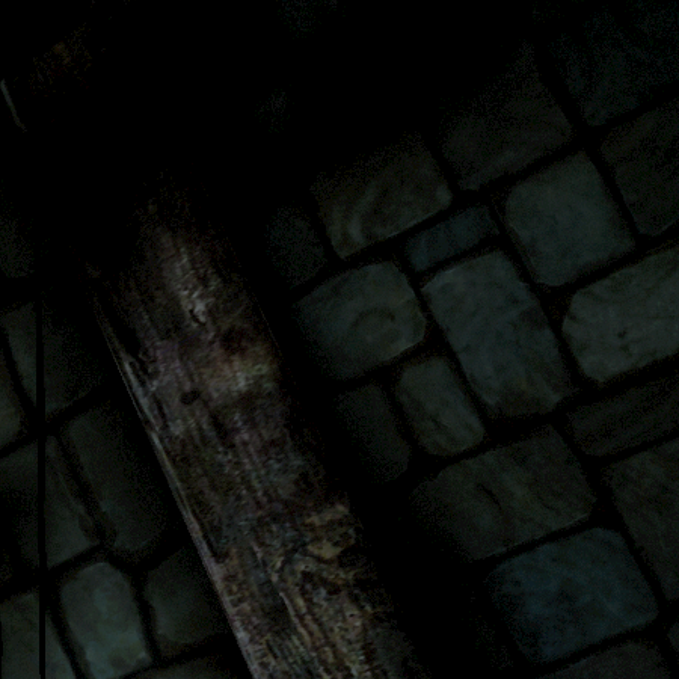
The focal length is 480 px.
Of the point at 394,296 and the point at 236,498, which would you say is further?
the point at 394,296

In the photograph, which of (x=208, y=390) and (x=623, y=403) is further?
(x=623, y=403)

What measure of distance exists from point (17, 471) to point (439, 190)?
1357 millimetres

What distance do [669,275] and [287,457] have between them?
1.18m

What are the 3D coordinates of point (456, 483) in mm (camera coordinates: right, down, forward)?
(349, 434, 1434)

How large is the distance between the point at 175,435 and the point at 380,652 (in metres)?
0.59

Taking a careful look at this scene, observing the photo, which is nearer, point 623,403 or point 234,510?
point 234,510

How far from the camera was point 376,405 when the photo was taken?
1.48 m

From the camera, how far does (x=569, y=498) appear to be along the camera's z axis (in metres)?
1.38

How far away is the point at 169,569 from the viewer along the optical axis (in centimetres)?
100

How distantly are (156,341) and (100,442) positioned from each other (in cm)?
27

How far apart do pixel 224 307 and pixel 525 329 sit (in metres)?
0.90

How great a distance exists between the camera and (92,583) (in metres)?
1.03

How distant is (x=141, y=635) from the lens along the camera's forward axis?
1000mm

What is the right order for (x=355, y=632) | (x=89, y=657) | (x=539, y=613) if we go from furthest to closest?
(x=539, y=613)
(x=89, y=657)
(x=355, y=632)

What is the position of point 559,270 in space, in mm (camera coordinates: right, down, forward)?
(633, -195, 1429)

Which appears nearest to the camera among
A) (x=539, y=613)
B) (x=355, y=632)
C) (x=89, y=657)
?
(x=355, y=632)

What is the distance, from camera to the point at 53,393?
1.08m

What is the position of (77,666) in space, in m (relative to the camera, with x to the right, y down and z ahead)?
(-0.58, 0.73, 1.02)

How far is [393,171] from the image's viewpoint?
1528 mm

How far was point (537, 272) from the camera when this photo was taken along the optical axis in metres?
1.44

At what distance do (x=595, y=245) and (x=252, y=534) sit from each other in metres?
1.21

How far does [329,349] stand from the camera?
59.8 inches
